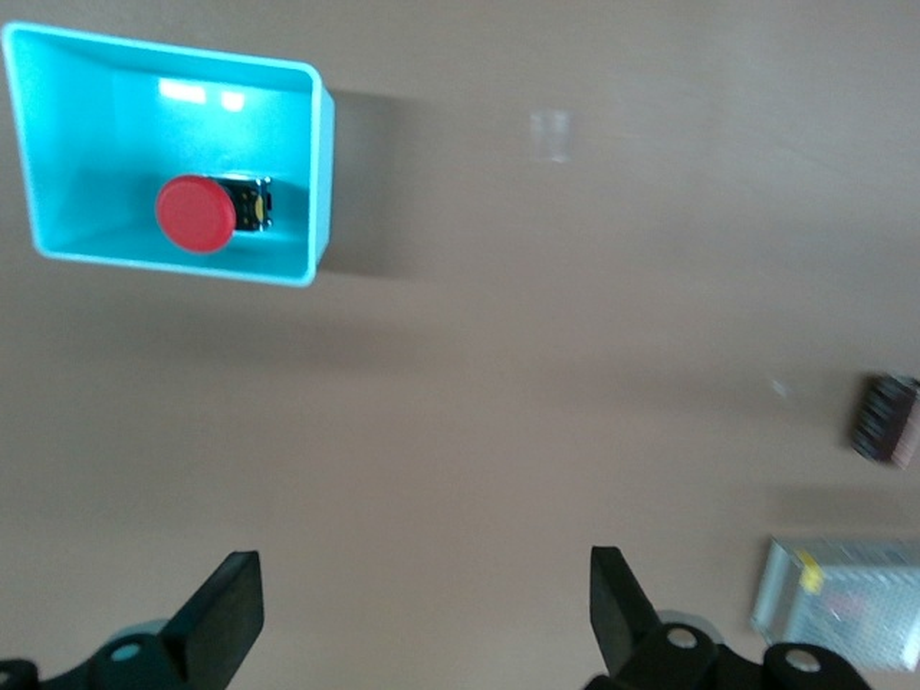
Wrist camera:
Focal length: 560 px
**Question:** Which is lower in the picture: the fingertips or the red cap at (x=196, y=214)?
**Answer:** the fingertips

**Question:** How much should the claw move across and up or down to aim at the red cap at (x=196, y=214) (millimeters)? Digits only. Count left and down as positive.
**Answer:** 124, -120

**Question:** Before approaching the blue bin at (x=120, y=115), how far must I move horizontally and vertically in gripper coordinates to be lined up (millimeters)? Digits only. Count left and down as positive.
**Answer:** 197, -188

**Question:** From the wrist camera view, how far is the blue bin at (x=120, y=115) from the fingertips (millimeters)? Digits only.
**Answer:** 328

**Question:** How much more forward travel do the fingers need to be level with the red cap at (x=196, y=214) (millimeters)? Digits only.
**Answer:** 124

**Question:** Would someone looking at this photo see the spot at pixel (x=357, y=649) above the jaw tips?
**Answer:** no

